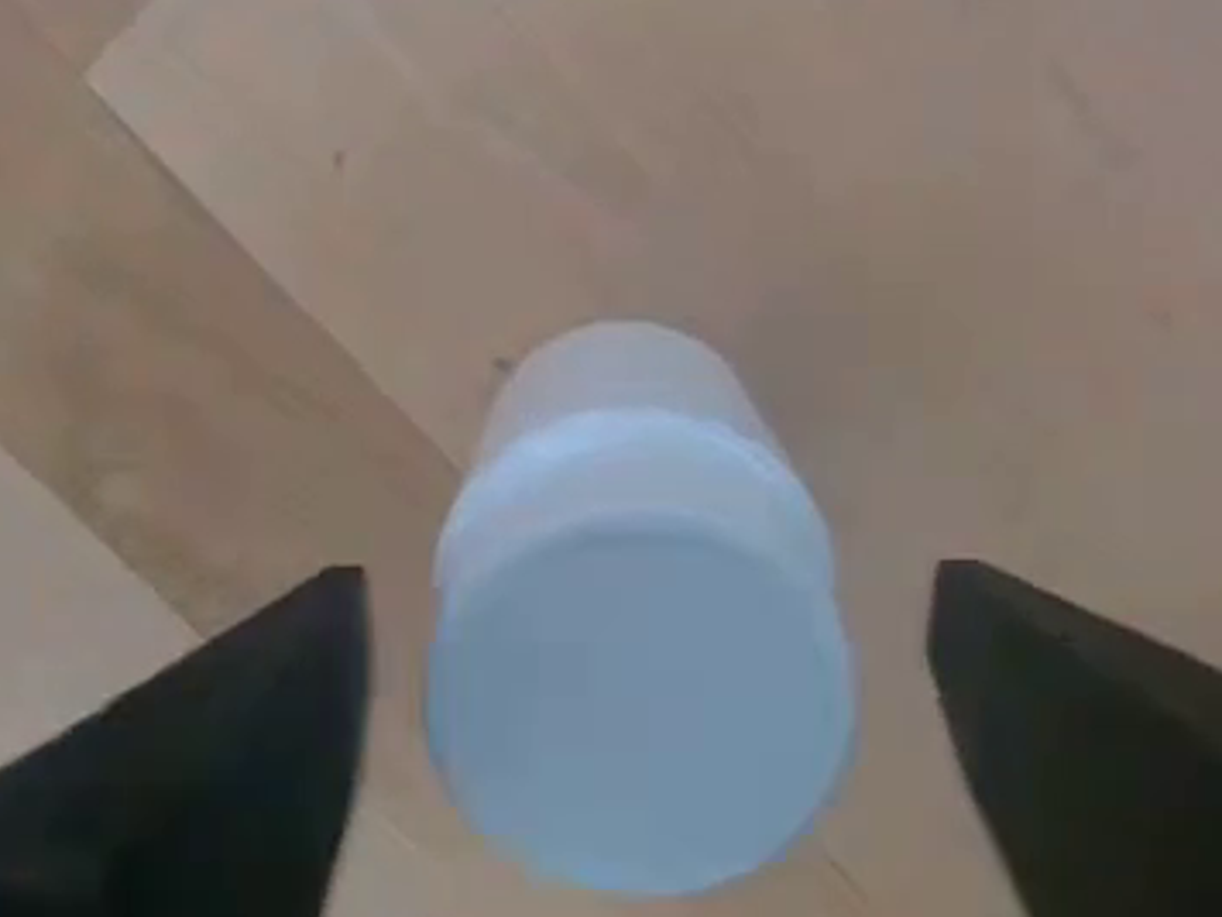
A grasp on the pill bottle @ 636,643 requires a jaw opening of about thirty-six millimetres.
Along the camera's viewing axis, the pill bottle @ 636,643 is ninety-nine millimetres out.
